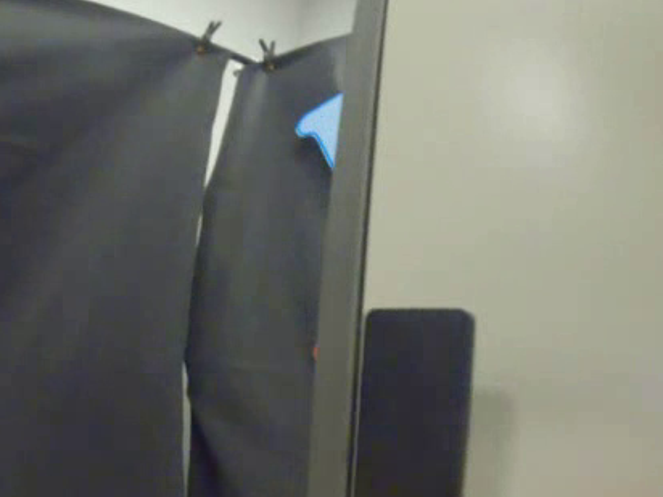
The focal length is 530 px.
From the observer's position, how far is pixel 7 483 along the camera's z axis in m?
0.58

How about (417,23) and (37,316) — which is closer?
(417,23)

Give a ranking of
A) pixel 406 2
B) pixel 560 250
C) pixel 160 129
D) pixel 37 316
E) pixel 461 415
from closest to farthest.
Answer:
1. pixel 461 415
2. pixel 560 250
3. pixel 406 2
4. pixel 37 316
5. pixel 160 129

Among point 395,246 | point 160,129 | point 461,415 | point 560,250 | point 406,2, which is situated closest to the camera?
point 461,415

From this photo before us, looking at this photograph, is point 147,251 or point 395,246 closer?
point 395,246

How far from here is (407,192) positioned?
0.18 metres

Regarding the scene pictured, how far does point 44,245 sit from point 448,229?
28.79 inches

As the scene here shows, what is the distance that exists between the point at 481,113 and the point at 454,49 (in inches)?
1.66

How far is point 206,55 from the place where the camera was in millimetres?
981

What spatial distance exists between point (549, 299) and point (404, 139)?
88 millimetres

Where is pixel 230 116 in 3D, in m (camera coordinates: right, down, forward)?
(-0.192, -0.295, 0.956)

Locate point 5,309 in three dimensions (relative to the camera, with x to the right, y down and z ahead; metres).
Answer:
(-0.503, 0.072, 0.680)

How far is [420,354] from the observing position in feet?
0.39

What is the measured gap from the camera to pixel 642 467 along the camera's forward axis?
0.11 m

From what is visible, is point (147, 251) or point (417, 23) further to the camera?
point (147, 251)

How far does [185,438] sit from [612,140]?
0.84m

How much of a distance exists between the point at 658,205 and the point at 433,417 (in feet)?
0.33

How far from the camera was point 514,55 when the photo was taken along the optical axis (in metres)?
0.18

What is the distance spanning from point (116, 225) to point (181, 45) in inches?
18.01

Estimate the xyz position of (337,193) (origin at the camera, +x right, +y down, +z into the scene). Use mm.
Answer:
(2, -24, 199)

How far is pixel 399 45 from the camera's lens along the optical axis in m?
0.21

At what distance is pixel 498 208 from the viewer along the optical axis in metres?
0.16

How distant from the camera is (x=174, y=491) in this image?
2.464 ft
